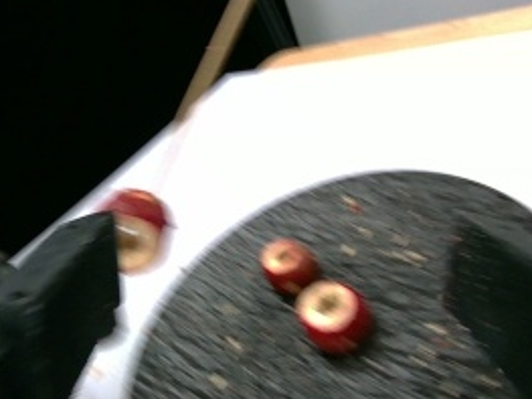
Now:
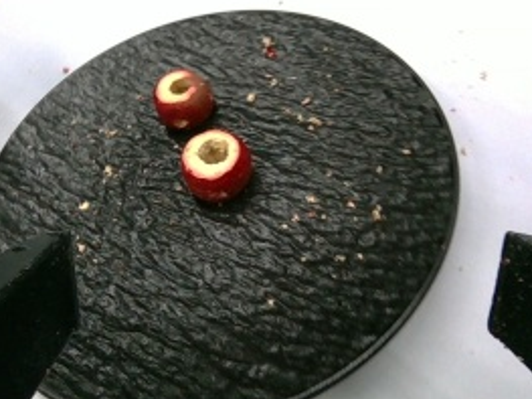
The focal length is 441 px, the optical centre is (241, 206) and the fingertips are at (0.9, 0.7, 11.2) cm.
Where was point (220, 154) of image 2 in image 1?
[335, 305]
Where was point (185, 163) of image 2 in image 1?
[303, 319]
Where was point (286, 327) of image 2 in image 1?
out of view
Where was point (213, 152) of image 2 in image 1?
[328, 305]
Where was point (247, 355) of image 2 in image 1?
out of view
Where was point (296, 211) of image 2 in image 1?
[429, 346]
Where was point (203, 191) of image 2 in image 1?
[327, 343]
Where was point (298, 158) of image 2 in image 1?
[414, 295]
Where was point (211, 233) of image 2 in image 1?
[346, 384]
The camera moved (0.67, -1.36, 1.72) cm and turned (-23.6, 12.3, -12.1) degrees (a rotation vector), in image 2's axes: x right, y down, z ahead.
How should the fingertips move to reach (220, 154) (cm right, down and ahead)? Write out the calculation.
Match in image 1: (335, 305)
Lens distortion: small
Without the rotation = (335, 305) rotated by (23.6, -12.3, 12.1) degrees = (235, 128)
Disparity in y = 128 − 154 = -26 px
Pixels from centre = 128 − 206 = -78 px
Depth = (focal length × move down − pixels from centre × move ahead) ÷ disparity = (441 × (-1.36) − (-78) × 1.72) ÷ (-26) = (-599.76 − (-134.16)) ÷ (-26) = -465.6 ÷ (-26) = 17.9 cm
Right of the camera = (x − centre x) × depth ÷ focal length = (220 − 241) × 17.9 ÷ 441 = -0.9 cm
Down from the camera = (y − centre y) × depth ÷ focal length = (154 − 206) × 17.9 ÷ 441 = -2.1 cm
Offset = (right, down, depth) − fingertips = (-0.9, -2.1, 17.9) − (0.9, 0.7, 11.2) = (-1.8, -2.8, 6.7) cm
Between the fingers? no
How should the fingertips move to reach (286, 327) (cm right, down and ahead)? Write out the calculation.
Match in image 1: out of view, so can't triangulate
Estimated depth ≈ 15.3 cm
Right of the camera = (x − centre x) × depth ÷ focal length = (286 − 241) × 15.3 ÷ 441 = 1.6 cm
Down from the camera = (y − centre y) × depth ÷ focal length = (327 − 206) × 15.3 ÷ 441 = 4.2 cm
Offset = (right, down, depth) − fingertips = (1.6, 4.2, 15.3) − (0.9, 0.7, 11.2) = (0.7, 3.5, 4.1) cm
Between the fingers? no
